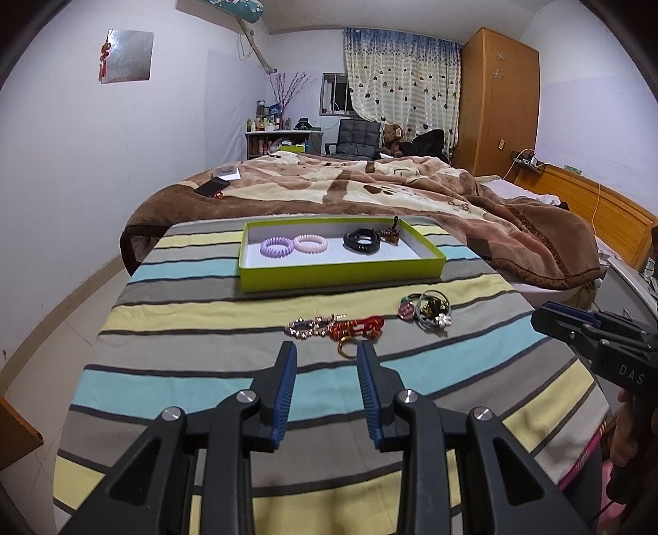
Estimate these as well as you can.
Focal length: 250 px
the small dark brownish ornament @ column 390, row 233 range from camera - 424 millimeters
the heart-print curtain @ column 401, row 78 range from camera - 1913 millimeters
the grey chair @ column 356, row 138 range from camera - 2317 millimeters
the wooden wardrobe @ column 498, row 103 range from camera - 1260 millimeters
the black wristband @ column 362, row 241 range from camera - 419 millimeters
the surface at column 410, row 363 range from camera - 217 millimeters
